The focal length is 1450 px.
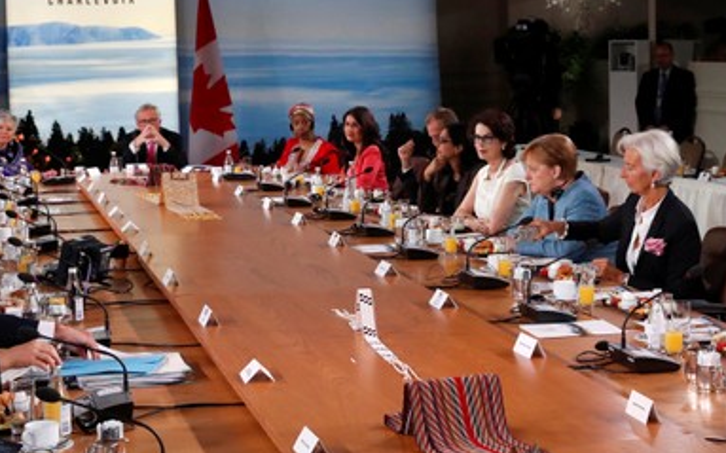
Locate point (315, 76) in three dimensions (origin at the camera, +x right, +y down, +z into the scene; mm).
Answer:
(-408, -1289, 12498)

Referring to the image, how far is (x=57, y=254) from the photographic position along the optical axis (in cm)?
619

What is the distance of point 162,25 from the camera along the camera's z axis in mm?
11841

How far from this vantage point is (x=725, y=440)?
312 centimetres

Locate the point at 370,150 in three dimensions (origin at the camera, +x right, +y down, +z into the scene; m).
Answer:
(0.05, -0.45, 8.71)

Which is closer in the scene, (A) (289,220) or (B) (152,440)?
(B) (152,440)

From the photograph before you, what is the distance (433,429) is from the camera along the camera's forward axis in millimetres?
2960

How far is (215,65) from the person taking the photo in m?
11.7

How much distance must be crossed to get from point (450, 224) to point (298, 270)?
1560 mm

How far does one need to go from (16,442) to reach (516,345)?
136 cm

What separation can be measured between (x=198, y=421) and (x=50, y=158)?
745 cm

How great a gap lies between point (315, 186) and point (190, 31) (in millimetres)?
4280

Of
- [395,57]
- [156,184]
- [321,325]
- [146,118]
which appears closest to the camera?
[321,325]

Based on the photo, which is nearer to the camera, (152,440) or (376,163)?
(152,440)

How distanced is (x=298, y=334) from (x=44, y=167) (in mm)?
7287

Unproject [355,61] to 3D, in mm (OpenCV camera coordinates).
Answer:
(-65, -1421, 12515)

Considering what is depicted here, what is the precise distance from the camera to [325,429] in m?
3.07

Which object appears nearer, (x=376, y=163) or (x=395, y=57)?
(x=376, y=163)

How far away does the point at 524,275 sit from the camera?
4.63 meters

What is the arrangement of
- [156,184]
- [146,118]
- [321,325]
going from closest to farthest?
[321,325] → [156,184] → [146,118]

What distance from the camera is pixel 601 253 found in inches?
246

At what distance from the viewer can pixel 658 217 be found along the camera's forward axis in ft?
17.9

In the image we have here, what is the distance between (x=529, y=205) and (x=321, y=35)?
5950 millimetres
